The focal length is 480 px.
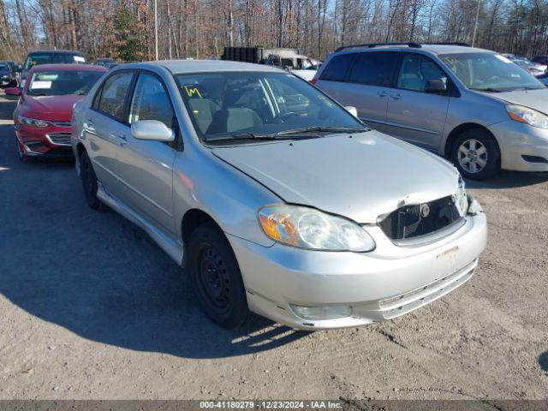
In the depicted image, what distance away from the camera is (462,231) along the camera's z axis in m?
3.08

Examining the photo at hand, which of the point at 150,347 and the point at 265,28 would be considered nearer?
the point at 150,347

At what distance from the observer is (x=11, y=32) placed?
149 ft

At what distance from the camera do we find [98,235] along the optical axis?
15.7 ft

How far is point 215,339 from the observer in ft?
10.2

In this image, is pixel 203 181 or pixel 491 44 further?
pixel 491 44

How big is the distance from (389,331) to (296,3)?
146 ft

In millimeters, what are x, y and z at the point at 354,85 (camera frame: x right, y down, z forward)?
(1346, -2023, 8086)

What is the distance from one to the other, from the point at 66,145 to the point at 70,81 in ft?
6.39

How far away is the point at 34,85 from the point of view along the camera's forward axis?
852 cm

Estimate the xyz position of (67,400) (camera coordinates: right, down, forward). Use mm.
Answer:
(-1104, 1040, 2568)

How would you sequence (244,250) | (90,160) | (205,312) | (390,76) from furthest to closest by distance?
(390,76) → (90,160) → (205,312) → (244,250)

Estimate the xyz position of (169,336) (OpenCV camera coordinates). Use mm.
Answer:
(-684, 852, 3137)

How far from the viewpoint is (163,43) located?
44.7 meters

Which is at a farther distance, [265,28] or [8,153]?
[265,28]

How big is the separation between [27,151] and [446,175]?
6.40 metres

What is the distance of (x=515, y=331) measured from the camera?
3.20 m

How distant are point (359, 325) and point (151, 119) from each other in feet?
7.82

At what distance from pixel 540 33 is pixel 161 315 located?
184 feet

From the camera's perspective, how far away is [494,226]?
506 centimetres

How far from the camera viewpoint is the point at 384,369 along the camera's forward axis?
2824mm

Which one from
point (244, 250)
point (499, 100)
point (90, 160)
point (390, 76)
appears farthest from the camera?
point (390, 76)

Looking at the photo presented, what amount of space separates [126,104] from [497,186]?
15.9 feet
